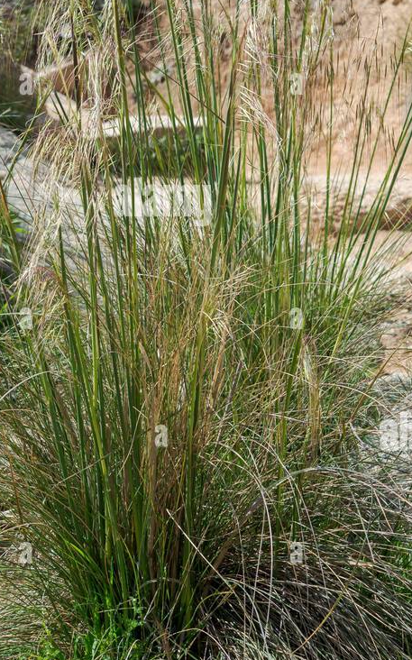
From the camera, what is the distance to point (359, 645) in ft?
8.63

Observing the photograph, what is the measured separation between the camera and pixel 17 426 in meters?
2.60

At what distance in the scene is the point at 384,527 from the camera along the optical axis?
2815mm

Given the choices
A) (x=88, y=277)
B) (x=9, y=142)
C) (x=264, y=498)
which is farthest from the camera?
(x=9, y=142)

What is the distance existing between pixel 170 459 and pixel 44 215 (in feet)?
1.97

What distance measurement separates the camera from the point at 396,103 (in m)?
7.40

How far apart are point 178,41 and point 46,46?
1.37ft

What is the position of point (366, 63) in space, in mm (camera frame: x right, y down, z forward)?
(423, -701, 2955)

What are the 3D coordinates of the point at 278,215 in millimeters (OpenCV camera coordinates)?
(180, -284, 2814)

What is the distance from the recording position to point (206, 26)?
2.69 m

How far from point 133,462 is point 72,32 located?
3.08 ft

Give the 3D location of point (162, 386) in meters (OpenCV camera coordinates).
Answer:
(-0.09, 0.12, 2.41)

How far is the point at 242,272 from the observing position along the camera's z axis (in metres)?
2.55

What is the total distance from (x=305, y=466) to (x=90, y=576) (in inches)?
21.9

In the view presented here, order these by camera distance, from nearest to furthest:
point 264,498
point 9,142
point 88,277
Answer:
point 264,498 → point 88,277 → point 9,142

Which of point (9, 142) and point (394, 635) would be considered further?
point (9, 142)

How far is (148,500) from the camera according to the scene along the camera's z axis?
2.47 m

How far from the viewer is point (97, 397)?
2.47 meters

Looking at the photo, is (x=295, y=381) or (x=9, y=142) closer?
(x=295, y=381)

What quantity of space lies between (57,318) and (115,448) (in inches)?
15.5

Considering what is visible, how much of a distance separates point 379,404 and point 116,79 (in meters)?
1.12

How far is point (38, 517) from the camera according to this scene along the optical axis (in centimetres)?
267
